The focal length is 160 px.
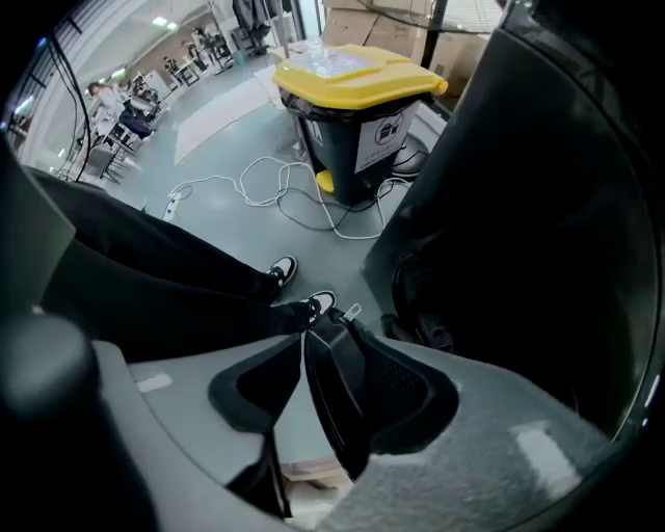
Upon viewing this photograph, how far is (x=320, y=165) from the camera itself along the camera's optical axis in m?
0.651

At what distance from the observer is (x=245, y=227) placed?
0.739 m

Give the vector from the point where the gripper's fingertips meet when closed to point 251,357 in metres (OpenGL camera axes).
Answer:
(-0.036, 0.000, 0.037)

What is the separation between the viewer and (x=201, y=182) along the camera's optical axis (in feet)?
2.712

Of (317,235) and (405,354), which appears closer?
(405,354)

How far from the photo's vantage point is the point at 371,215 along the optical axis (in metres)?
0.694

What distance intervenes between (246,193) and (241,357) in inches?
36.19

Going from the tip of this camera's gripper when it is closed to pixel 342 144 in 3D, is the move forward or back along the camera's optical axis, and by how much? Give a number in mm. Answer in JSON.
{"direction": "forward", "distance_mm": 257}

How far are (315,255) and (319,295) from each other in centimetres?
17.8

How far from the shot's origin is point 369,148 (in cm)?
39.0

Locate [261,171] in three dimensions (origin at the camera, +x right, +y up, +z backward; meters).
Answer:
(-0.409, 0.493, -0.784)

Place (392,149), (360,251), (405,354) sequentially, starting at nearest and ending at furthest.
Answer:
(405,354), (392,149), (360,251)

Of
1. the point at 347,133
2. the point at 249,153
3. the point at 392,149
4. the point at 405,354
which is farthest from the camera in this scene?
the point at 249,153

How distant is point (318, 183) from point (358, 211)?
23.2 centimetres

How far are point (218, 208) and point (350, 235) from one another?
0.772 metres

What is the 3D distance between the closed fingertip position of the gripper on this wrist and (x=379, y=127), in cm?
46.2

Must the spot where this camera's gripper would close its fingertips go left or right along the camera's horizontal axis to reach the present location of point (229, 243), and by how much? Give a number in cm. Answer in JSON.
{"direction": "left", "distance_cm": 53.8}

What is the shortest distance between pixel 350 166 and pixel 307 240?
368 millimetres

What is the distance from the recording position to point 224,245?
0.735m

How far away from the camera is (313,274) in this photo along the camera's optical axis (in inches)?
26.68

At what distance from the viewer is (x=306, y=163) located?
758 millimetres

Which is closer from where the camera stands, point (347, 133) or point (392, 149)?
point (347, 133)

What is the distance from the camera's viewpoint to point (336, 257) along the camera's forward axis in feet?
2.233

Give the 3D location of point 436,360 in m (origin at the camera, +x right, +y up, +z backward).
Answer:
(0.055, -0.054, -0.066)

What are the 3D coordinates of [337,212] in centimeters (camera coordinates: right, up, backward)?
(1.8, 21.3, -70.8)

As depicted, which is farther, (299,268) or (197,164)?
(197,164)

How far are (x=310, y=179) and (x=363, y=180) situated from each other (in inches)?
12.59
